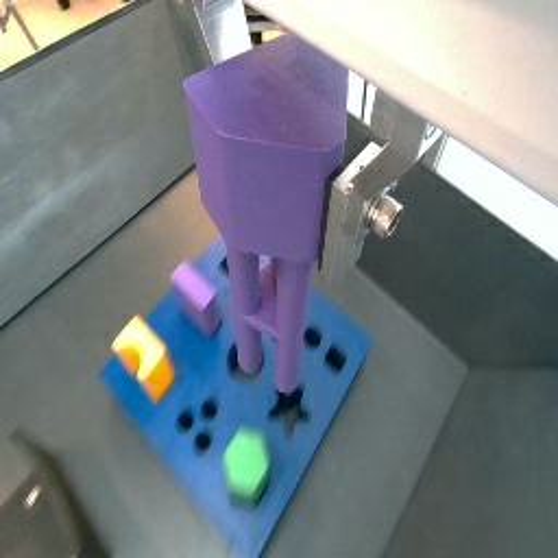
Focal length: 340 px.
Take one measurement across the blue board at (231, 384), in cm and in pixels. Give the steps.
True size: about 22.4 cm
Opposite edges: (151, 316), (312, 453)
Apparent size = sqrt((312 - 151)^2 + (453 - 316)^2) = 211 px
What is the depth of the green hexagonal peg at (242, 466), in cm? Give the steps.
True size: about 4.0 cm
Opposite edges: (223, 466), (269, 466)
Apparent size = 269 - 223 = 46 px
Distance from the camera = focal length * true size / apparent size = 340 * 4.0 / 46 = 29.6 cm
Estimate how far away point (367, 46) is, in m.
0.07
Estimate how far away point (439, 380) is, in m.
0.44
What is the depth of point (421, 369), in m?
0.45
